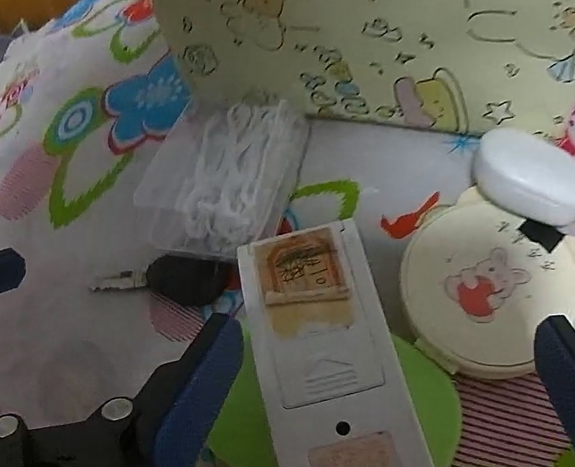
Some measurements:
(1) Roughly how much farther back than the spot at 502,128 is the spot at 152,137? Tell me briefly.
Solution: Something like 7.0 centimeters.
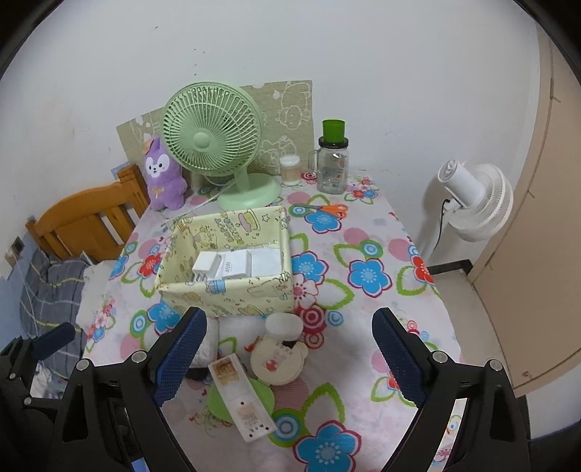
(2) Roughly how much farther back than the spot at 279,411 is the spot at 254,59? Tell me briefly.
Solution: Something like 17.1 centimeters.
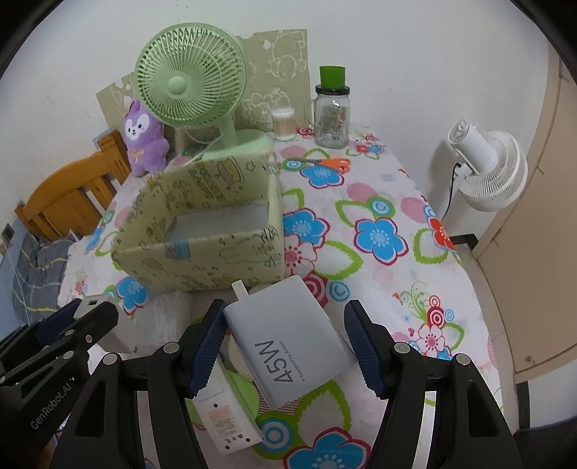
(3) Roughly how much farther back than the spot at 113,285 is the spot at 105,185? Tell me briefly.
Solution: Something like 27.0 centimeters.
